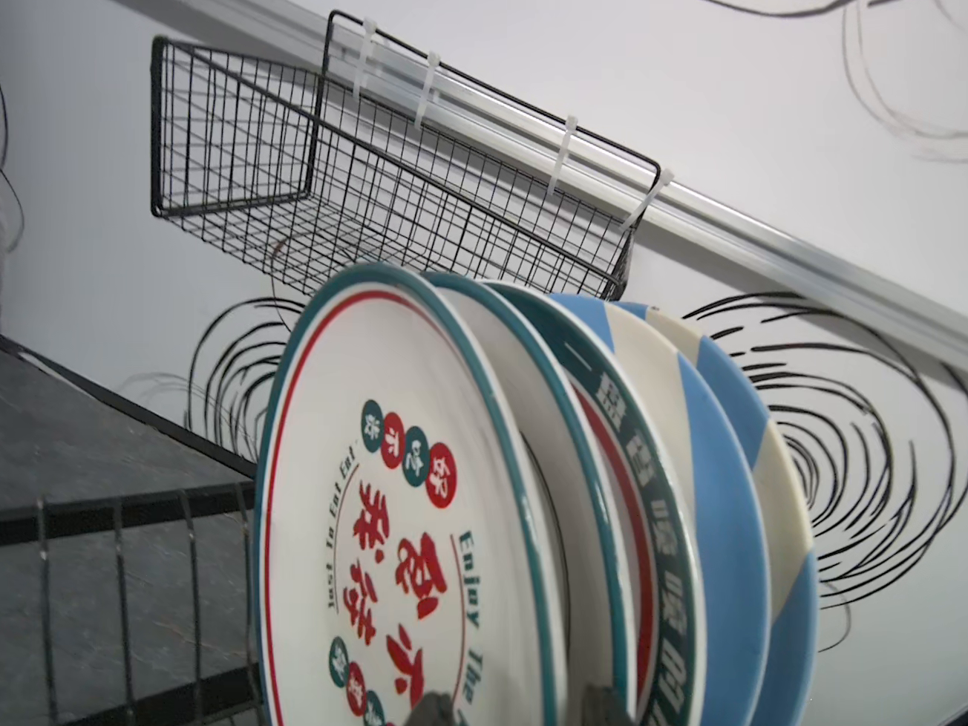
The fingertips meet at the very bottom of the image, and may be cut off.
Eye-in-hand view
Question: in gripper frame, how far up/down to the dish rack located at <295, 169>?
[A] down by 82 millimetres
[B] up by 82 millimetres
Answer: [B]

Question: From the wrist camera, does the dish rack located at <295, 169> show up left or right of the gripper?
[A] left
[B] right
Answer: [A]

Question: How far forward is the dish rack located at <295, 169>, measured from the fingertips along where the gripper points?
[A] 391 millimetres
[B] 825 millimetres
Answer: [A]

